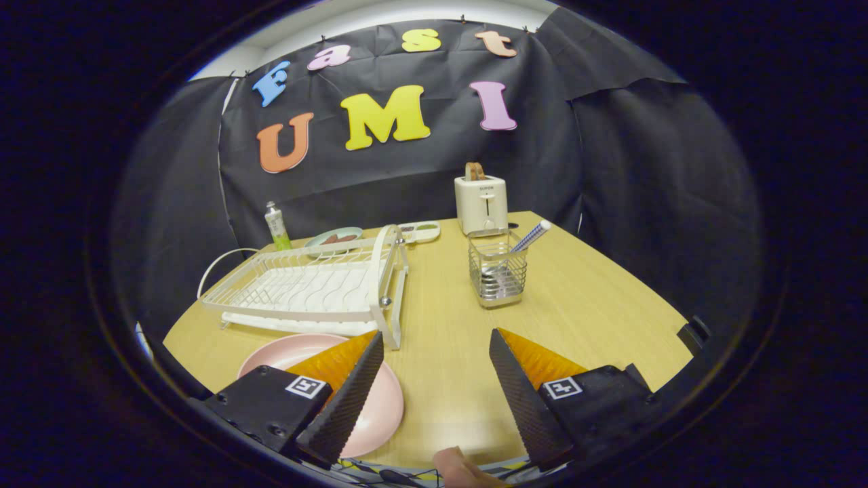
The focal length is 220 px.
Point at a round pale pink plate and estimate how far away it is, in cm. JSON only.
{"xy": [290, 350], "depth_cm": 22.1}
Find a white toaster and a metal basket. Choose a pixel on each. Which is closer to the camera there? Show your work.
White toaster: pixel (480, 195), depth ≈ 51.5 cm
Metal basket: pixel (498, 266), depth ≈ 29.8 cm
Depths: 29.8 < 51.5
Answer: metal basket
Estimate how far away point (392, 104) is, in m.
0.642
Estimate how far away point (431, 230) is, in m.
0.641
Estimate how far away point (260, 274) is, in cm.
45.9
